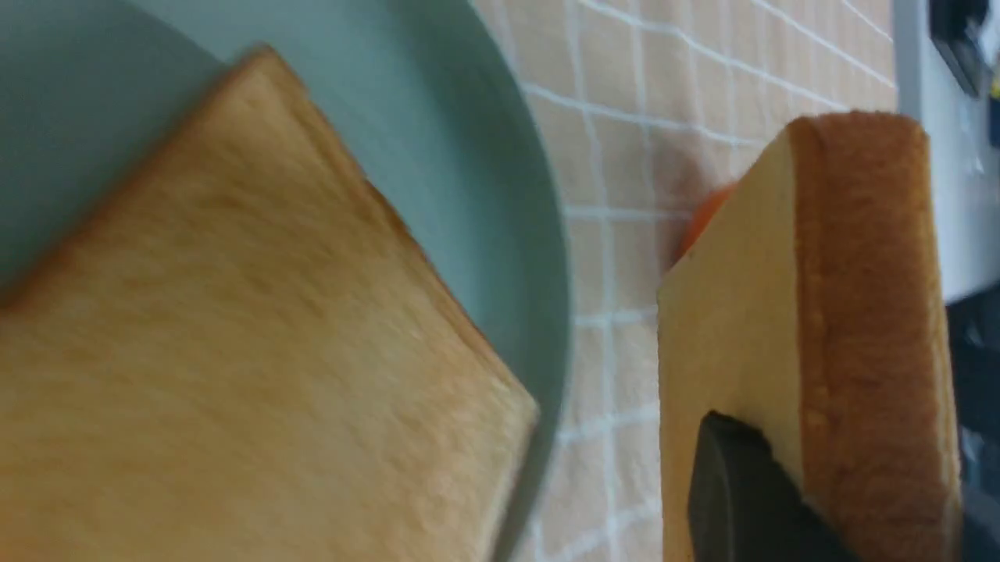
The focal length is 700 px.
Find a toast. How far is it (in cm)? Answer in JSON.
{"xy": [803, 326], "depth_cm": 9.1}
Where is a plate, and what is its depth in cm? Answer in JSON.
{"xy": [397, 63], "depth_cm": 20.3}
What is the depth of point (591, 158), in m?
0.281
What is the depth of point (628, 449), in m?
0.300
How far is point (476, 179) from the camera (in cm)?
22.6
